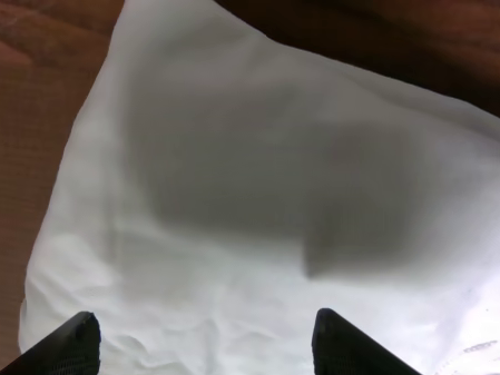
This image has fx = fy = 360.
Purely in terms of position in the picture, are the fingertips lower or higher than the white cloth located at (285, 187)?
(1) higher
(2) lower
(2) lower
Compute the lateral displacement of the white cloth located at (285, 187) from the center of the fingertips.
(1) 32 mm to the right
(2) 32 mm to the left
(1) 32 mm to the right
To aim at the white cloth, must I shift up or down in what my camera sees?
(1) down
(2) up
(2) up
